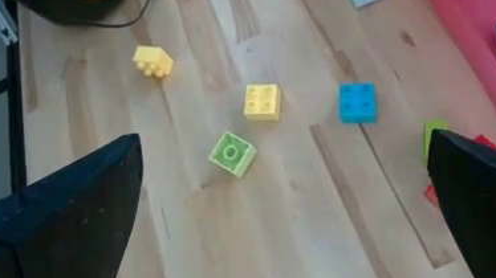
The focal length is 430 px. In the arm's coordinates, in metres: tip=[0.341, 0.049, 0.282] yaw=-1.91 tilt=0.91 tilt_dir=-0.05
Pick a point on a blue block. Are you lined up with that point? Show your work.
Blue block: pixel (358, 105)
Going straight down, the gripper lands at: (391, 265)
Offset right in the image ≈ -0.008 m
Offset up in the image ≈ 0.135 m
Image right, in the arm's axes = (cos(yaw), sin(yaw)) = (cos(-1.91), sin(-1.91)) = (-0.333, -0.943)
Image up, in the arm's axes = (-sin(yaw), cos(yaw)) = (0.943, -0.333)
Move = offset right × image right + offset up × image up = -0.008 × (-0.333, -0.943) + 0.135 × (0.943, -0.333) = (0.130, -0.037) m
Goal = tip + move = (0.341, 0.049) + (0.130, -0.037) = (0.471, 0.012) m
Length of the move = √(0.130² + (-0.037)²) = 0.135 m
Lined up (within 0.02 m)? 0.135 ≥ 0.02, so no
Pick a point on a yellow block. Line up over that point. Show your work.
Yellow block: pixel (261, 93)
Going straight down, the gripper lands at: (391, 265)
Offset right in the image ≈ -0.101 m
Offset up in the image ≈ 0.160 m
Image right, in the arm's axes = (cos(yaw), sin(yaw)) = (cos(-1.91), sin(-1.91)) = (-0.333, -0.943)
Image up, in the arm's axes = (-sin(yaw), cos(yaw)) = (0.943, -0.333)
Move = offset right × image right + offset up × image up = -0.101 × (-0.333, -0.943) + 0.160 × (0.943, -0.333) = (0.185, 0.042) m
Goal = tip + move = (0.341, 0.049) + (0.185, 0.042) = (0.526, 0.091) m
Length of the move = √(0.185² + 0.042²) = 0.190 m
Lined up to begin with (within 0.02 m)? 0.190 ≥ 0.02, so no
